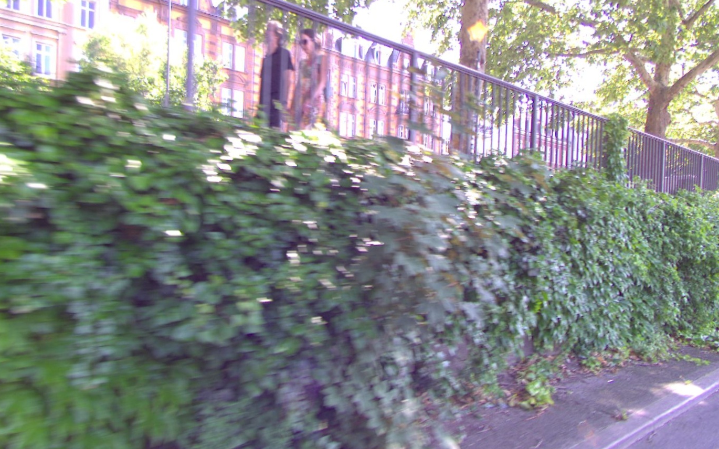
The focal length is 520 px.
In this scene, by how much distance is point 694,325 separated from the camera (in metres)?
7.56

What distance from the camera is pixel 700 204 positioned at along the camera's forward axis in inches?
325

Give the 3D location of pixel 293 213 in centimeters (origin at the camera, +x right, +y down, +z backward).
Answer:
(-34, -6, -267)

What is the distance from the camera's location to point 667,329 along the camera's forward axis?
7237 mm

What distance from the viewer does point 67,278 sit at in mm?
1974

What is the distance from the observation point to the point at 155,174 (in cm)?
238

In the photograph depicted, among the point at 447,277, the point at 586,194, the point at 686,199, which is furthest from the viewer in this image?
the point at 686,199

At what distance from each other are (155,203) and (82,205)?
1.03 ft

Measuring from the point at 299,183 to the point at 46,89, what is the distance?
52.2 inches

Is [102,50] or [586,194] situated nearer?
[102,50]

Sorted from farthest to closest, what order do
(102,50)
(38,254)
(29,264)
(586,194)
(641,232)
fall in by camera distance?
(641,232), (586,194), (102,50), (38,254), (29,264)

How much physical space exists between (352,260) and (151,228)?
0.96 meters

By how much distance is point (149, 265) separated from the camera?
2344 millimetres

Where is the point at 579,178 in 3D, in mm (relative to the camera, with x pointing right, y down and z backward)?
(2020, -410, -4931)

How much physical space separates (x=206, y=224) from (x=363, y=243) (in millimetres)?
835

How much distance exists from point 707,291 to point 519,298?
15.0 feet

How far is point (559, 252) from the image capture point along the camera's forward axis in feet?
16.3

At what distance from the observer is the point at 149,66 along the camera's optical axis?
2.59 meters

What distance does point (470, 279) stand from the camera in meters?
3.78

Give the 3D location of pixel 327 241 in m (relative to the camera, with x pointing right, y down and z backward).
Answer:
(-0.18, 0.09, -2.86)

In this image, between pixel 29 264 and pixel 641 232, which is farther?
pixel 641 232

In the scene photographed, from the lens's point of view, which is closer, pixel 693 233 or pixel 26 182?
pixel 26 182

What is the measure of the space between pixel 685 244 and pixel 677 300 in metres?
0.97
